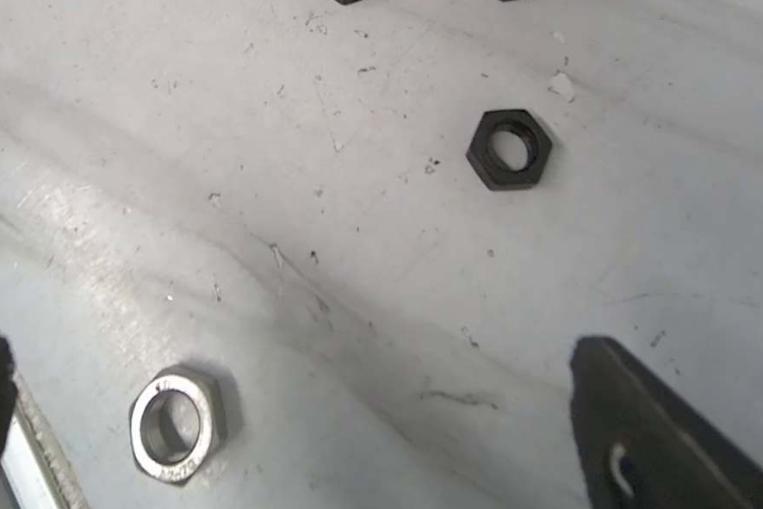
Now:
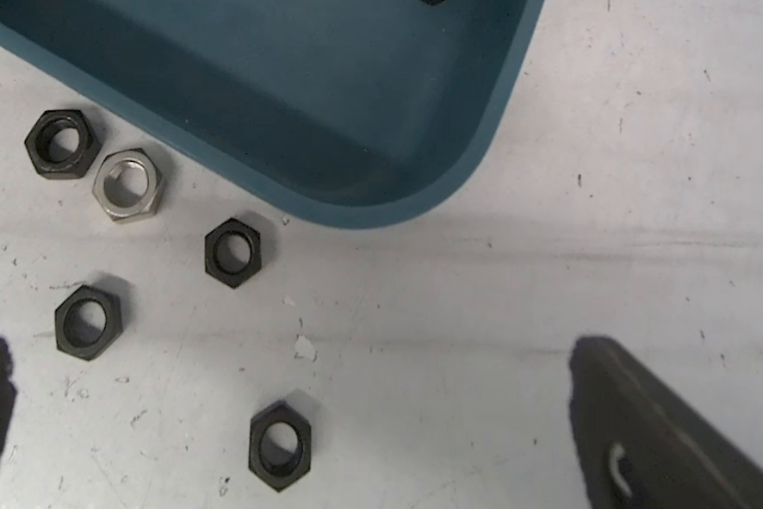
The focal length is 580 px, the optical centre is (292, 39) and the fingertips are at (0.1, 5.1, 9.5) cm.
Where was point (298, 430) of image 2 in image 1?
[533, 149]
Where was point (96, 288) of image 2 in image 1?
out of view
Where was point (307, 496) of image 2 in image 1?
[519, 218]
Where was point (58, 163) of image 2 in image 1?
out of view
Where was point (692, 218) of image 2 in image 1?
out of view
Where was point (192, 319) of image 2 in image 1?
[445, 11]
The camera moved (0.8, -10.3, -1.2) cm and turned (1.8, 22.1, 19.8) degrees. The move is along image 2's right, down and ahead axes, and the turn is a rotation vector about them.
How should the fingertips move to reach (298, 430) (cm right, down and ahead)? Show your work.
In image 1: (533, 149)
Lens distortion: small
Without the rotation = (533, 149) rotated by (-1.8, -22.1, -19.8) degrees = (325, 113)
Shift in y = 113 − 430 = -317 px
Pixels from centre = 113 − 39 = 74 px
Depth = (focal length × move down − pixels from centre × move ahead) ÷ shift = (580 × (-10.3) − 74 × (-1.2)) ÷ (-317) = (-5974 − (-88.8)) ÷ (-317) = -5885.2 ÷ (-317) = 18.6 cm
Right of the camera ≈ 0.2 cm
Down from the camera ≈ 11.8 cm
Offset = (right, down, depth) − fingertips = (0.2, 11.8, 18.6) − (0.1, 5.1, 9.5) = (0.1, 6.7, 9.1) cm
Between the fingers? no
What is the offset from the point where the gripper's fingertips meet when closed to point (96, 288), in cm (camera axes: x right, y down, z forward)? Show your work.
In image 1: out of view, so can't triangulate
Estimated depth ≈ 20.7 cm
Right of the camera ≈ -7.0 cm
Down from the camera ≈ 8.3 cm
Offset = (right, down, depth) − fingertips = (-7.0, 8.3, 20.7) − (0.1, 5.1, 9.5) = (-7.1, 3.2, 11.2) cm
Between the fingers? no
